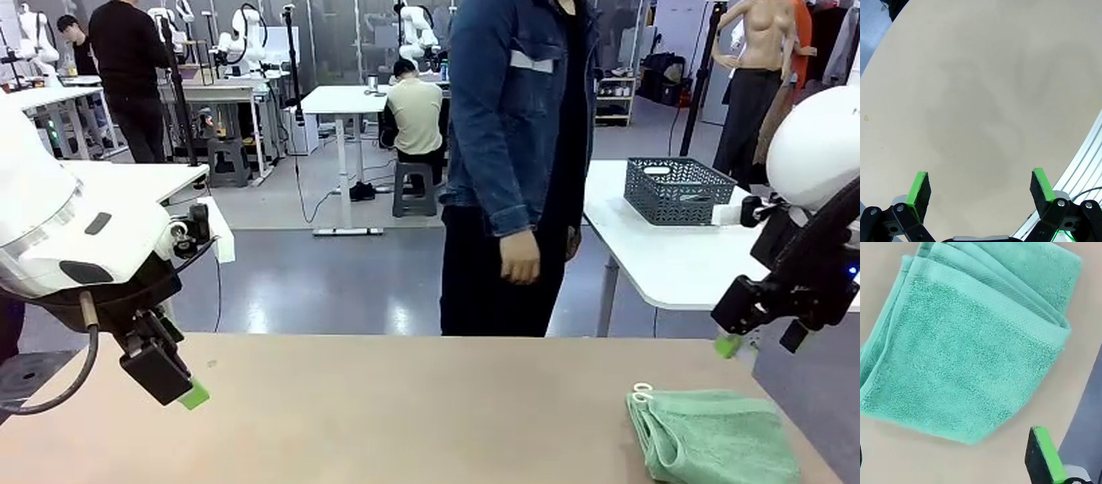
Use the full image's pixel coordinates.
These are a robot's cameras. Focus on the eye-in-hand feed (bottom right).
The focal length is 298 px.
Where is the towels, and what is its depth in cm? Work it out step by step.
Pixel: (965, 350)
Edge pixels: (889, 294), (1049, 368)
Apparent size = √((1049 − 889)² + (368 − 294)²) = 176 px
Physical size ≈ 18.8 cm
Distance from the camera = focal length × physical size / apparent size = 298 × 18.8 / 176 = 31.8 cm
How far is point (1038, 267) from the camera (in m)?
0.294
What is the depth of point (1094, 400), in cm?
125.5
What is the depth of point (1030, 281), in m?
0.299
